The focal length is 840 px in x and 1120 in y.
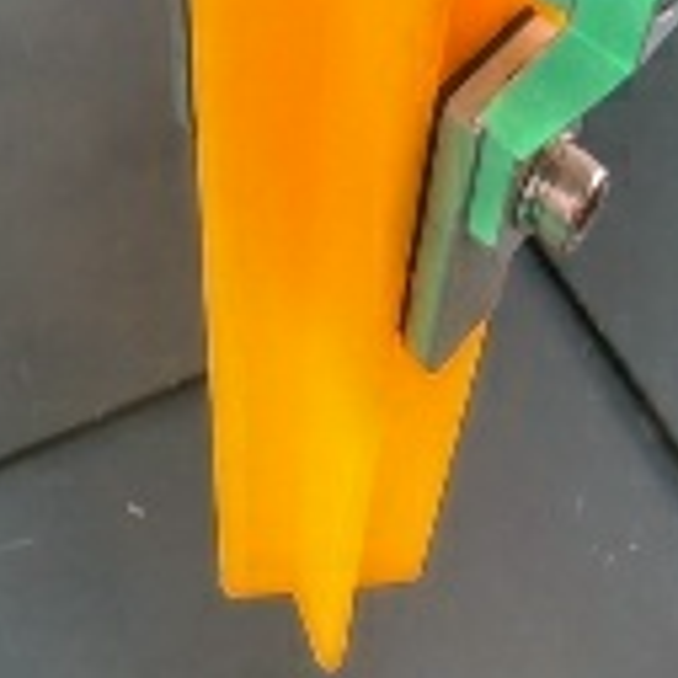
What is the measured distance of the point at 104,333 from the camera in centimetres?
34.5

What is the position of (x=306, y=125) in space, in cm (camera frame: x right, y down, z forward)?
(-0.6, -2.8, 14.7)

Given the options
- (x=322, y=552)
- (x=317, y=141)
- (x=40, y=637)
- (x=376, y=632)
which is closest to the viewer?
(x=317, y=141)

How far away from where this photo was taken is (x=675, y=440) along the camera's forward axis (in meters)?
0.384

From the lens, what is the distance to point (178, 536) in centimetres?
33.2

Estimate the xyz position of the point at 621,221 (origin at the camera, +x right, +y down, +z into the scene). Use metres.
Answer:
(0.136, -0.042, 0.415)

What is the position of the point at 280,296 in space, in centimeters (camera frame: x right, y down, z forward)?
(-1.2, -0.6, 16.9)

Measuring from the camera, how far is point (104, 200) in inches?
13.38

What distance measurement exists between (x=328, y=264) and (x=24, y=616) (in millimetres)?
207

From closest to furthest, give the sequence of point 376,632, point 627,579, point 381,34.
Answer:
point 381,34
point 376,632
point 627,579

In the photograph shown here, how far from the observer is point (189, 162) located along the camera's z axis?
1.165 feet

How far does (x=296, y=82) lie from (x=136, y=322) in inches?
8.84

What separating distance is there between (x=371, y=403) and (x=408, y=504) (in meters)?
0.034

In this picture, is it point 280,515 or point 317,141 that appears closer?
point 317,141

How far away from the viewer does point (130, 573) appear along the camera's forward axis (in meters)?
0.321

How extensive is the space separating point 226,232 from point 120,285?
0.653 ft

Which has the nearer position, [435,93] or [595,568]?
[435,93]

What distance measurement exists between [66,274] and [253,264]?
0.196 meters

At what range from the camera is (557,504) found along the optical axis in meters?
0.366

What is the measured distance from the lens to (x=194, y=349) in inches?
14.34

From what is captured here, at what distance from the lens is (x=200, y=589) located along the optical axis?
322 millimetres

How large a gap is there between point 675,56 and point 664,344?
0.102 meters

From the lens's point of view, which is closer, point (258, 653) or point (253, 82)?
point (253, 82)
